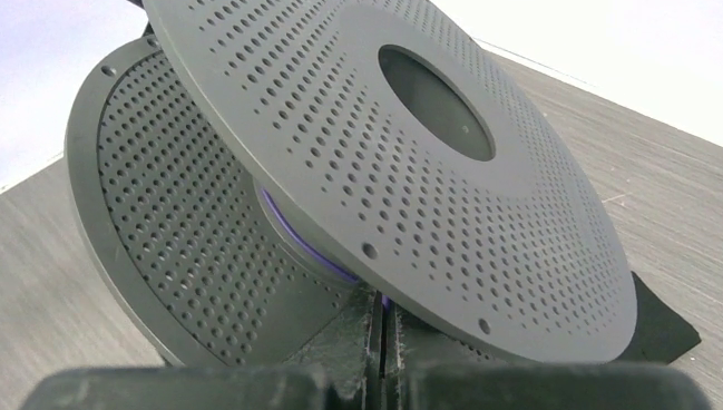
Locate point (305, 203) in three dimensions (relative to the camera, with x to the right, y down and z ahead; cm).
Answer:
(-1.1, 0.0, 9.7)

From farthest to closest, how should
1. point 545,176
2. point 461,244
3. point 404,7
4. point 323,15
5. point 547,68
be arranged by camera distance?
1. point 547,68
2. point 404,7
3. point 545,176
4. point 323,15
5. point 461,244

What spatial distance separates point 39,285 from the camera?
49.6 cm

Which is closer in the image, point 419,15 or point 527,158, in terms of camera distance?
point 527,158

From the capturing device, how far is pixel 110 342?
0.445 meters

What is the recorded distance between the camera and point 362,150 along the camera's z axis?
0.120m

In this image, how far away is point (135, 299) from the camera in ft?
0.434

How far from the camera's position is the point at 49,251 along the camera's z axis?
52.4 centimetres

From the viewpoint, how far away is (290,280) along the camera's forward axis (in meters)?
0.162

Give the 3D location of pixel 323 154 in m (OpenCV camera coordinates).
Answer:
(-0.008, -0.011, 0.110)

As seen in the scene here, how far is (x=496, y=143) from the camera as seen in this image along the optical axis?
0.179 meters

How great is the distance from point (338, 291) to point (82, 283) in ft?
1.397

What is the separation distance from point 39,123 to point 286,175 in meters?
0.705

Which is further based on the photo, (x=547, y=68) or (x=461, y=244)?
(x=547, y=68)

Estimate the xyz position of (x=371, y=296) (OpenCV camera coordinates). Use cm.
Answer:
(0.3, 2.3, 12.0)

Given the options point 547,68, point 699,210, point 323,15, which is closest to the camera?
point 323,15

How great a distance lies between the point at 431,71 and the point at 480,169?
0.191ft

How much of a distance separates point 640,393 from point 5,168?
76.6cm

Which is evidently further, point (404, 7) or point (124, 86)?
point (404, 7)

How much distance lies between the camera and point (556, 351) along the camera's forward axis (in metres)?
0.116

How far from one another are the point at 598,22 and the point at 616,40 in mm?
30

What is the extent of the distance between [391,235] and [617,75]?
60.1cm

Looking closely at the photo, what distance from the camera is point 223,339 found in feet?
0.457
